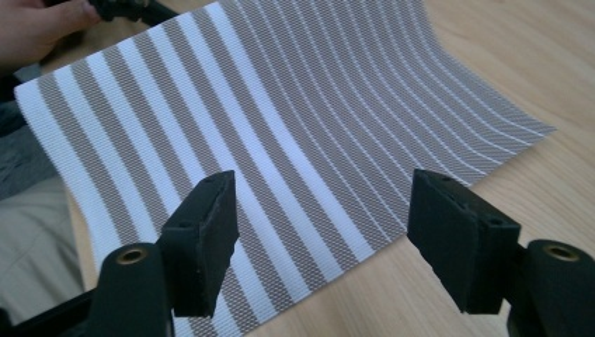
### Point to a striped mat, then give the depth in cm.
281,120, 23.6cm

